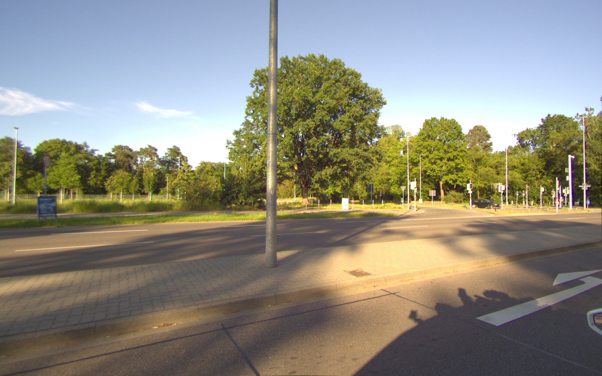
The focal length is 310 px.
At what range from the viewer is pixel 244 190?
2621 centimetres

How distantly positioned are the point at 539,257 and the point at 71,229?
14.4 m

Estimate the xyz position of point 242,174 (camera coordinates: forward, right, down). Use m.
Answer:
(28.87, -5.72, -1.41)

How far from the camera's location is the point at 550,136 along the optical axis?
67395 millimetres

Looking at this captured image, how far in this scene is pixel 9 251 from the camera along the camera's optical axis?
22.7 ft

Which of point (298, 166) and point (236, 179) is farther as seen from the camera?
point (298, 166)

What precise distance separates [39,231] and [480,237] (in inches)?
570

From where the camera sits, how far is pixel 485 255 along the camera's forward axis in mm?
6831

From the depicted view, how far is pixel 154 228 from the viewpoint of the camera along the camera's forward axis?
11413 millimetres

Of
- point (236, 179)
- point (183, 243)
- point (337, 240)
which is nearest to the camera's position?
point (183, 243)

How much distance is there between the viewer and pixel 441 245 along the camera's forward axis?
7.85 metres

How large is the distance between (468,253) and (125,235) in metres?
9.63

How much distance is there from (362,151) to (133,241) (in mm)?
32242

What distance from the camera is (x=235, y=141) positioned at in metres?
39.3

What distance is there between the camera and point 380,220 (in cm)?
1631

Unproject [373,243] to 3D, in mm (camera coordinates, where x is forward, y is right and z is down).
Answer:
(7697, 1758, 1288)

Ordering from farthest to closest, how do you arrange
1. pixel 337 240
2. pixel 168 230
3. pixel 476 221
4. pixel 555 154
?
pixel 555 154, pixel 476 221, pixel 168 230, pixel 337 240

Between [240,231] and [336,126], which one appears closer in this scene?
[240,231]

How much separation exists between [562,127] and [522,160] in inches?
398

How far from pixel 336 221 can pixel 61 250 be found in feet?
36.7

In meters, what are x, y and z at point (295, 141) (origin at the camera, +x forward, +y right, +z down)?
(43.30, -1.07, -6.58)

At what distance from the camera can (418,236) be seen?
10214 mm

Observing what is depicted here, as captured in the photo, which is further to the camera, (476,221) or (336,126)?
(336,126)
